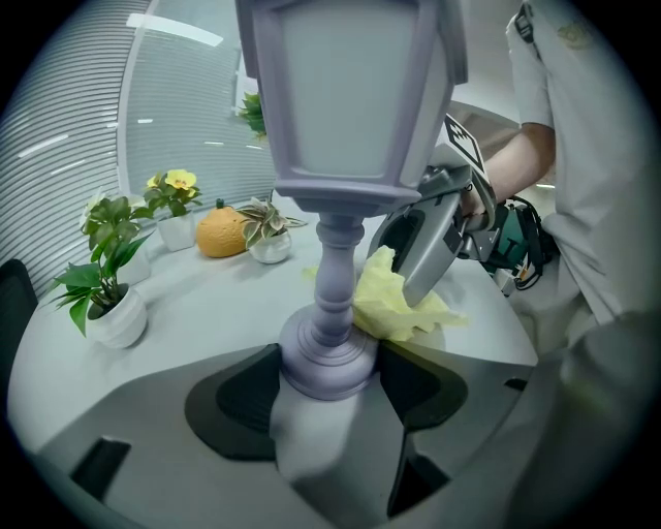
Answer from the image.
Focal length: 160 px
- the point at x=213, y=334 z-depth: 4 inches.
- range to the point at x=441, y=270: 4 inches.
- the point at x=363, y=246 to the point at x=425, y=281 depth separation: 8 inches.
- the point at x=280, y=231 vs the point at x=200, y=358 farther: The point at x=280, y=231.
